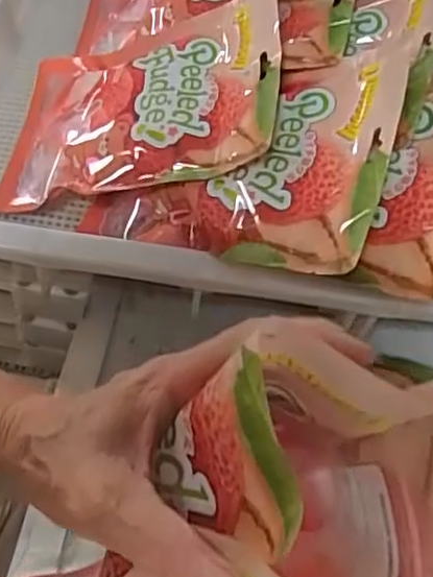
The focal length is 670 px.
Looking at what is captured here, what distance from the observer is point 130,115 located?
1.422 feet

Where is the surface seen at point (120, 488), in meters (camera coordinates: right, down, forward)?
(-0.033, 0.066, 0.236)

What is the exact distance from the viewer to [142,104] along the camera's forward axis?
1.428 ft

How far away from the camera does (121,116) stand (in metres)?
0.433

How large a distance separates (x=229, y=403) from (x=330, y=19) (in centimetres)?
33.5

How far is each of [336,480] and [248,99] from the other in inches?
9.00

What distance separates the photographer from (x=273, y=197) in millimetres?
376

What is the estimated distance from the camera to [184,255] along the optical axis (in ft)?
1.327

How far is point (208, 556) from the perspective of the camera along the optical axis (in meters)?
0.219

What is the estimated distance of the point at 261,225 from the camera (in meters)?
0.370

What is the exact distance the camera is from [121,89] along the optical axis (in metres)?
0.452

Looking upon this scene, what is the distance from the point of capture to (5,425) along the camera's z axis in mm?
272

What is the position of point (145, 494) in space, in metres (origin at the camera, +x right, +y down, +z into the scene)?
(-0.025, 0.067, 0.235)

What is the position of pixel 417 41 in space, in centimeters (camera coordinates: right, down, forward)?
(12.4, -15.5, 41.3)

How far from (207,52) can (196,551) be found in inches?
13.22
